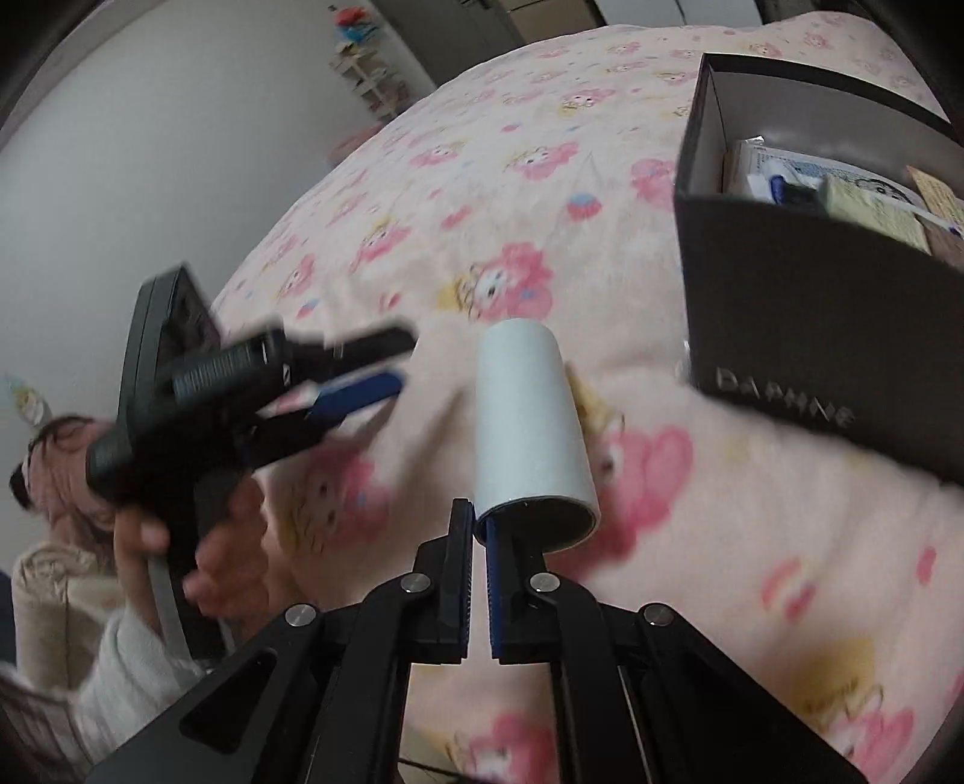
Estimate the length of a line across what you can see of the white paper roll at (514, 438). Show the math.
True size ≈ 3.9 cm
Opposite edges: (475, 448), (579, 424)
Size in the image = √((579 - 475)² + (448 - 424)²) = 107 px
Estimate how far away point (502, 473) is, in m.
0.116
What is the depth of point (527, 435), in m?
0.122
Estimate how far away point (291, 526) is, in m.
0.224
